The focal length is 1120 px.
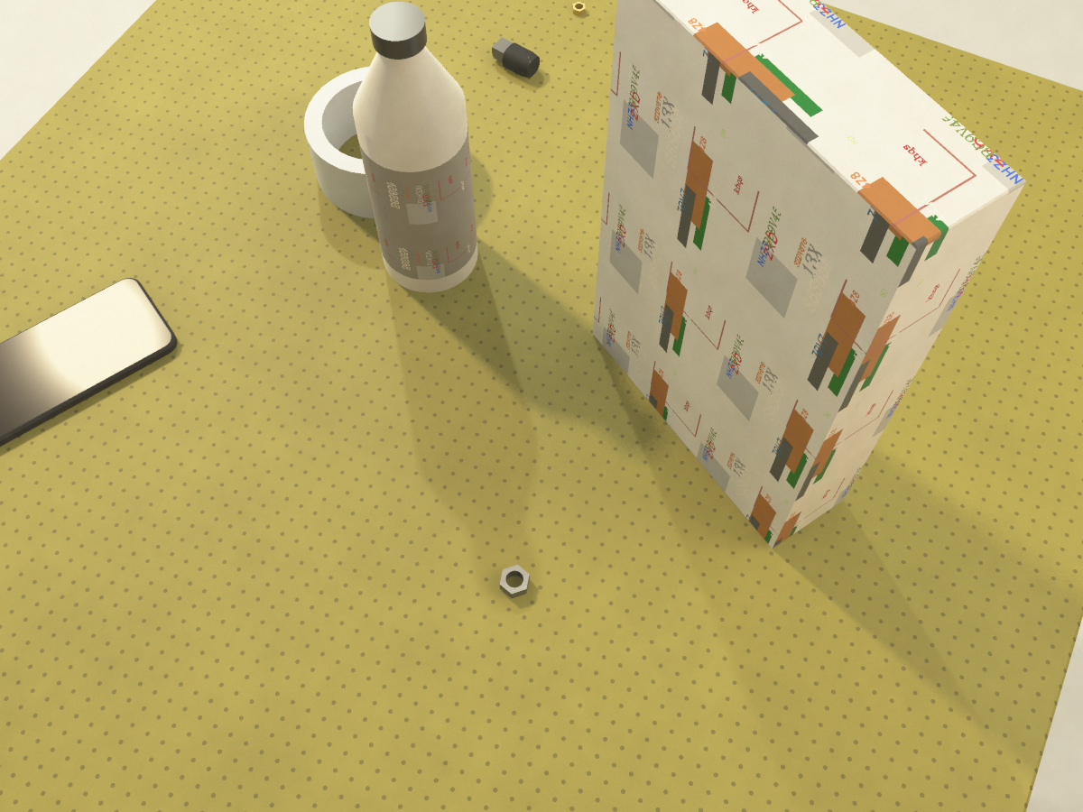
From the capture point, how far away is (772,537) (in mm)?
666

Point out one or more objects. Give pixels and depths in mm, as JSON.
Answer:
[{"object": "nut", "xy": [511, 573], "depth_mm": 663}, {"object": "box", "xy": [780, 239], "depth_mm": 492}]

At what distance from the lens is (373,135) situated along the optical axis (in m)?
0.643

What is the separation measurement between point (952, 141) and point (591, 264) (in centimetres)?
36.2

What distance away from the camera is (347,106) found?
810 mm

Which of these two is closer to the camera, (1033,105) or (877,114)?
(877,114)

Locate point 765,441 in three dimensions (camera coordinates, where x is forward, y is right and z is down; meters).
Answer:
(0.608, 0.122, 0.019)

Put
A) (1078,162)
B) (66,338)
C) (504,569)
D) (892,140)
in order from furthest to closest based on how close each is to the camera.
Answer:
(1078,162) → (66,338) → (504,569) → (892,140)

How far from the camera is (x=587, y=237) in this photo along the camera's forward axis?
2.591 feet

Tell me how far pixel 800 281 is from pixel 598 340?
0.865ft

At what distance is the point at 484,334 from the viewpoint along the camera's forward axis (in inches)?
29.56

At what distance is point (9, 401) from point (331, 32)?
0.381 meters

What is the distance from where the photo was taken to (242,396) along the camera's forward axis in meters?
0.728

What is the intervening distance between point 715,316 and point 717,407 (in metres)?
0.074

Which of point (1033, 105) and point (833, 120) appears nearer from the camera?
point (833, 120)

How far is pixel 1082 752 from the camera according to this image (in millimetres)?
1379

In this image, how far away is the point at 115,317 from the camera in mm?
748

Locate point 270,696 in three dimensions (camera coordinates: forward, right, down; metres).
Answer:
(0.633, -0.153, 0.164)
